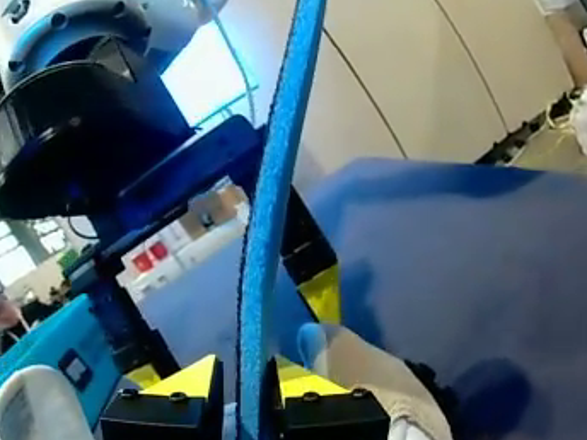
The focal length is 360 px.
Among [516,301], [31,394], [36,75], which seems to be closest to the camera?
[36,75]

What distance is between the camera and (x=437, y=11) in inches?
75.82

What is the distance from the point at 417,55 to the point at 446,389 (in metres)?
2.240

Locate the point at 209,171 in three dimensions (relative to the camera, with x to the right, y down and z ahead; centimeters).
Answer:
(-3.6, -2.1, 15.2)

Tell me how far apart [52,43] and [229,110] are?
169.1 centimetres

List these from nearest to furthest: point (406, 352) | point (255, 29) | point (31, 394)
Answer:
point (31, 394) → point (406, 352) → point (255, 29)

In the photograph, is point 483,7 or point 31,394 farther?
point 483,7

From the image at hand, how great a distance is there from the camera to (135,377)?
16.1 centimetres

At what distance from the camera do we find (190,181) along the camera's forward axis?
0.503 feet

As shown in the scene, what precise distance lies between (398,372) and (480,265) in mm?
209

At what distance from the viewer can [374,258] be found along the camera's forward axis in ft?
1.373

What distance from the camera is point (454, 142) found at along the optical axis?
7.104 ft

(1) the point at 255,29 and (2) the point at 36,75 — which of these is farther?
(1) the point at 255,29

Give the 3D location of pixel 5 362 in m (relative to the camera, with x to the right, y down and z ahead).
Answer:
(-0.605, 0.314, 0.547)

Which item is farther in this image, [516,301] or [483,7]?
[483,7]

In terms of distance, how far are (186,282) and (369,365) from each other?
2.629 ft

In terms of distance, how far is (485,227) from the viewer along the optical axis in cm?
32.6

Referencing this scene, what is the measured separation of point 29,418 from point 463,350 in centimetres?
25.3

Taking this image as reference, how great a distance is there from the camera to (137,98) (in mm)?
126

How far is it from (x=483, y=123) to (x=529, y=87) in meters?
0.534

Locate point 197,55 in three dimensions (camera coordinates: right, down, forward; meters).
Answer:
(-0.470, -0.842, 1.653)

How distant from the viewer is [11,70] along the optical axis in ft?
0.440

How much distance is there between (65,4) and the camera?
0.429 ft
